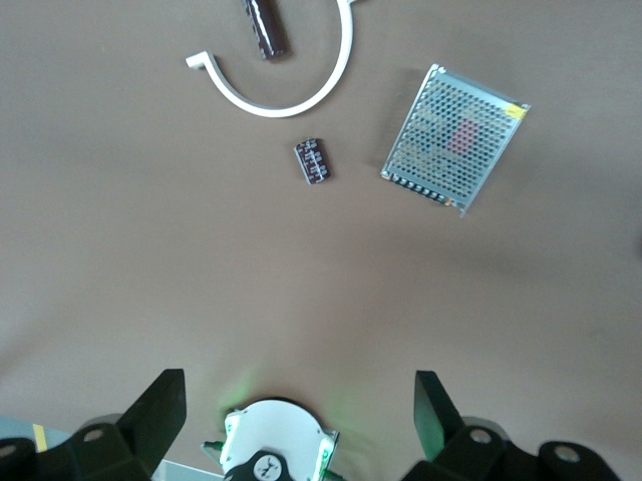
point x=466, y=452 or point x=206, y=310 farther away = point x=206, y=310
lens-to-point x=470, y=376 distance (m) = 0.567
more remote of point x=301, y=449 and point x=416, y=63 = point x=301, y=449
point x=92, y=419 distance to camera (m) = 0.729
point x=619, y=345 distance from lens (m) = 0.514
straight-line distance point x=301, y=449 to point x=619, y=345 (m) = 0.473
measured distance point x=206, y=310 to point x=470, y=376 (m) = 0.404
